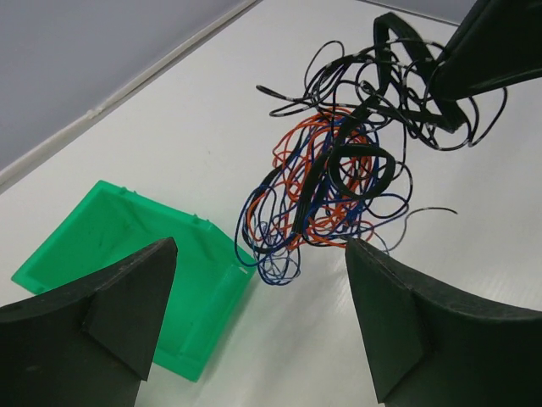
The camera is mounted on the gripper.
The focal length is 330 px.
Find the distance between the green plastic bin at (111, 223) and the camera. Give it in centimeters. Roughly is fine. 36 centimeters
